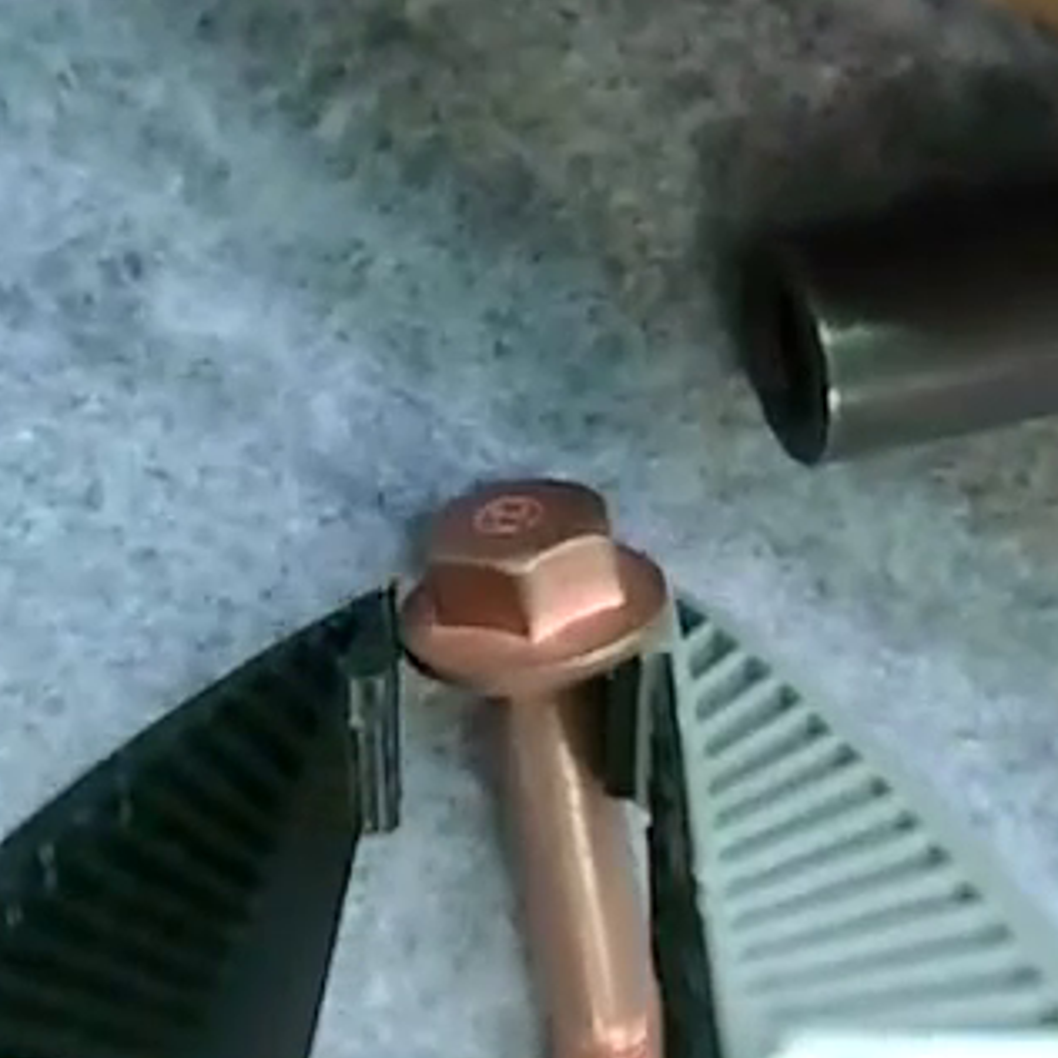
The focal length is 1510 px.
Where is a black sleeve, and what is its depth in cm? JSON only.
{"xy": [999, 306], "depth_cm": 10.7}
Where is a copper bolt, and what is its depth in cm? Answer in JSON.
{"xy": [540, 600], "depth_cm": 10.7}
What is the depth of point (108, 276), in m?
0.109
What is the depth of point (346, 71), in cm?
10.9
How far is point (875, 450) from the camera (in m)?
0.109
